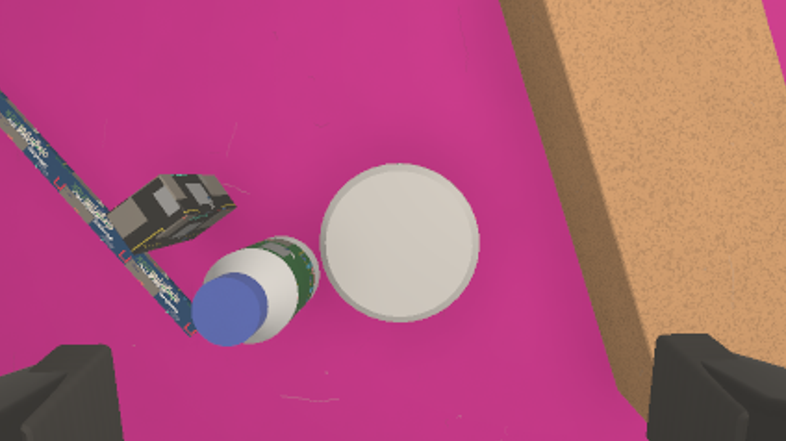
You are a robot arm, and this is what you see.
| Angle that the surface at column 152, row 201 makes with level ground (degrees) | 0 |
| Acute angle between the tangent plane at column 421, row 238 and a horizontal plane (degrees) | 0 |
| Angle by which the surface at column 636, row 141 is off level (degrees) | 0 |
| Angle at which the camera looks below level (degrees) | 85 |
